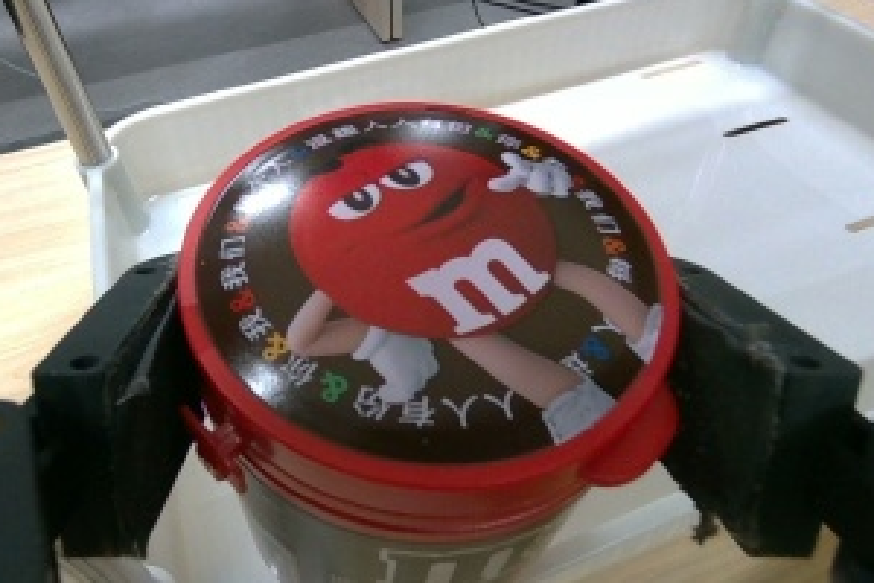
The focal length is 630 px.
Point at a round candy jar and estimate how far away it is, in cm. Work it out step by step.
Pixel: (429, 301)
Edges: (193, 348), (671, 348)
Span in the image = 671 - 193 = 478 px
Physical span: about 5.6 cm
Distance from the camera = focal length * physical span / span in the image = 630 * 5.6 / 478 = 7.4 cm
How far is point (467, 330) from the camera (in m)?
0.07
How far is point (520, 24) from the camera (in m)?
0.28
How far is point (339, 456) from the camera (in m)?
0.07
